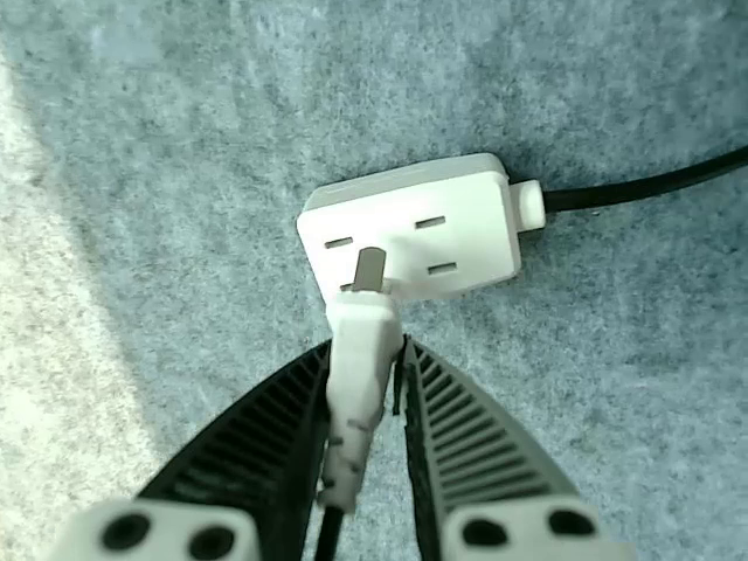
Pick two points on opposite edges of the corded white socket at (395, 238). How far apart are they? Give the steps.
Physical span ≈ 5.8 cm
Edges: (308, 259), (543, 204)
Span in the image = √((543 - 308)² + (259 - 204)²) = 241 px
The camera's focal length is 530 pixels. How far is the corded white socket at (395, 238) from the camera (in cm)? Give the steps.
Depth = focal length · physical span / span in the image = 530 · 5.8 / 241 = 12.8 cm
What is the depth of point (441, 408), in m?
0.102
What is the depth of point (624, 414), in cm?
16.4
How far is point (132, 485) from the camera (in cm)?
20.2
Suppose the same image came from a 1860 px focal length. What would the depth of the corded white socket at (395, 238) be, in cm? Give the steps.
Depth = focal length · physical span / span in the image = 1860 · 5.8 / 241 = 44.8 cm
